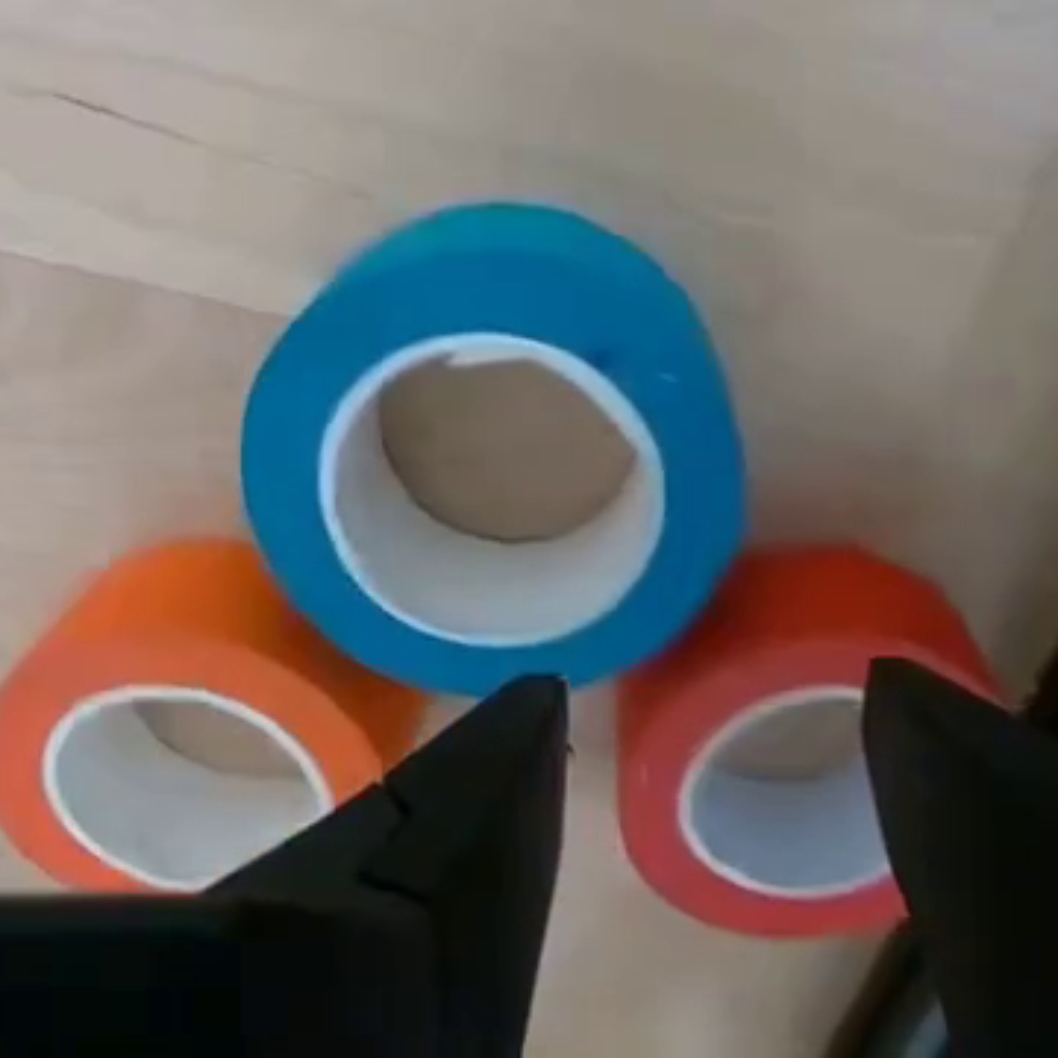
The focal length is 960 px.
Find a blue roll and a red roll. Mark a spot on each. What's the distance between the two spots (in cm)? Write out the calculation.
Blue roll: at (504, 280), depth ≈ 10.5 cm
Red roll: at (756, 850), depth ≈ 15.3 cm
Offset across the image ≈ 8.6 cm
Depth offset = 15.3 - 10.5 = 4.8 cm
Distance = sqrt(offset across the image^2 + depth offset^2) = sqrt(8.6^2 + 4.8^2) = 9.8 cm
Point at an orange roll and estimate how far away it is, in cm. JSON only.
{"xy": [130, 821], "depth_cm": 15.1}
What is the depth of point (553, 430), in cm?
13.9
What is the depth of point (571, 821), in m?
0.179
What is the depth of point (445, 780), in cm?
7.5
